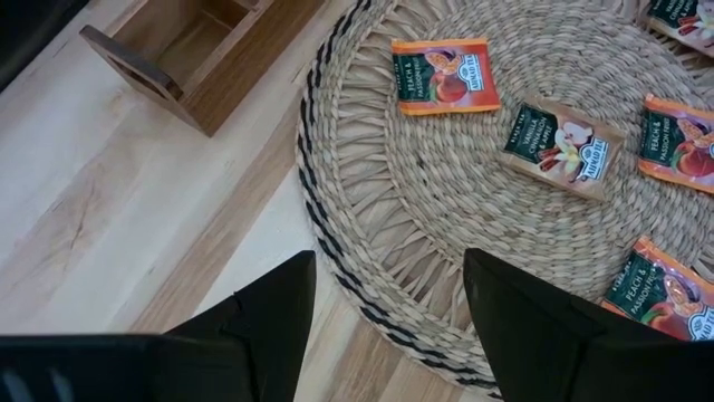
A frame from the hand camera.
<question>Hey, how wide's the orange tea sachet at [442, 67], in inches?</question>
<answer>My estimate is 3 in.</answer>
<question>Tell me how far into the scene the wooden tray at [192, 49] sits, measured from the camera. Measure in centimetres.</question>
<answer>Estimated at 28 cm.</answer>
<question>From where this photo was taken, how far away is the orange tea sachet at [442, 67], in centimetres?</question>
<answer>27 cm or so.</answer>
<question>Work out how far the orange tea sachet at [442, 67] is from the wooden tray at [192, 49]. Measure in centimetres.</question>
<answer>That's roughly 19 cm.</answer>
